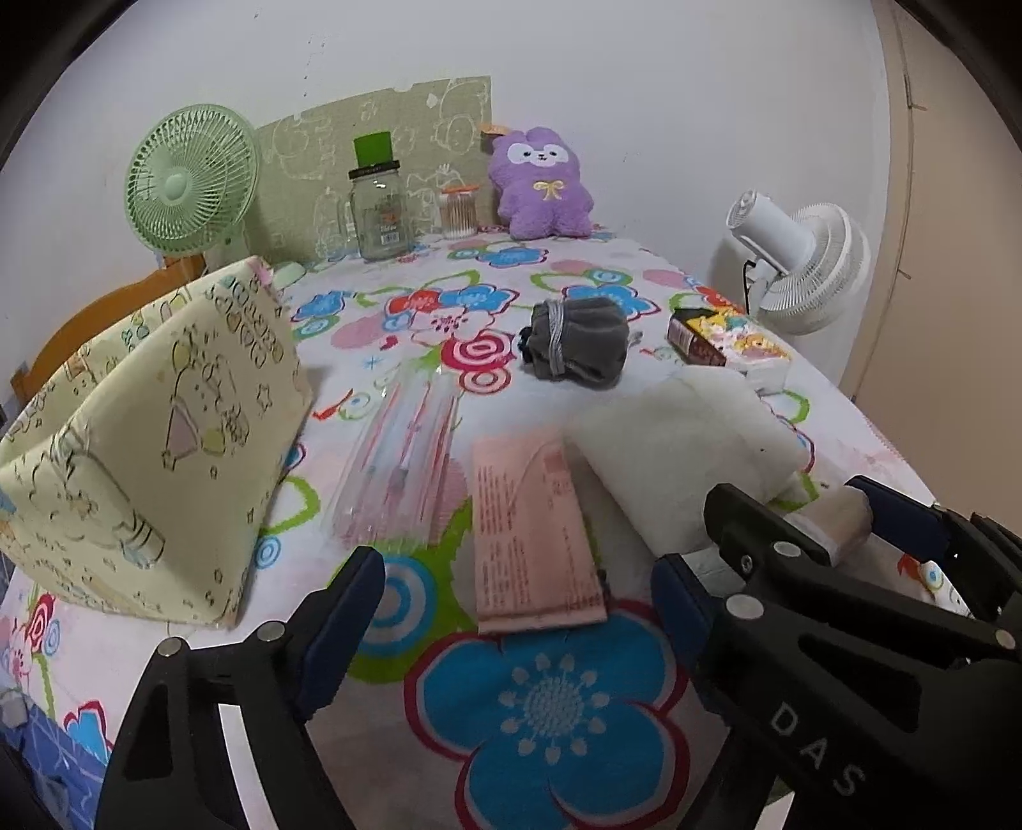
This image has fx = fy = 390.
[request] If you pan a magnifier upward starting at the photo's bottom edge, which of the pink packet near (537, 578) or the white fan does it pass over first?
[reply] The pink packet
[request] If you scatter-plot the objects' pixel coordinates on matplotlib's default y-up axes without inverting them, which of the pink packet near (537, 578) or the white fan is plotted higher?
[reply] The pink packet
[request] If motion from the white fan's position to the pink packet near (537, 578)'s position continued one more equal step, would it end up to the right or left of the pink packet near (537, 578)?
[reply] Left
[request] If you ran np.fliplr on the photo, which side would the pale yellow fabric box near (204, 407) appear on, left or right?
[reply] Right
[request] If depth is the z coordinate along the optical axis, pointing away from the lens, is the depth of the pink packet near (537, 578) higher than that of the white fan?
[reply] No
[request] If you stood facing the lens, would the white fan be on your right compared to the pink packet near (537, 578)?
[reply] No
